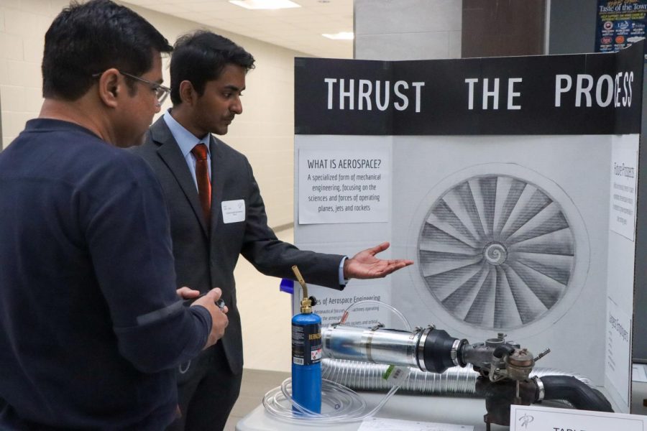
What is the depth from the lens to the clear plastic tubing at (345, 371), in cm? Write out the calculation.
Edge pixels: (391, 305), (281, 421)
True size across the view ≈ 36.0 cm
Apparent size = √((391 − 281)² + (421 − 305)²) = 160 px
Focal length ≈ 600 px
Depth = focal length × true size / apparent size = 600 × 36.0 / 160 = 135.0 cm
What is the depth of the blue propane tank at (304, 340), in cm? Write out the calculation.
Edge pixels: (297, 267), (297, 412)
True size across the view ≈ 31.1 cm
Apparent size = 412 − 267 = 145 px
Depth = focal length × true size / apparent size = 600 × 31.1 / 145 = 128.7 cm
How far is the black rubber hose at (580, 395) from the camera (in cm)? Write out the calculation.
Edge pixels: (542, 383), (609, 402)
True size across the view ≈ 14.3 cm
Apparent size = √((609 − 542)² + (402 − 383)²) = 70 px
Depth = focal length × true size / apparent size = 600 × 14.3 / 70 = 122.6 cm
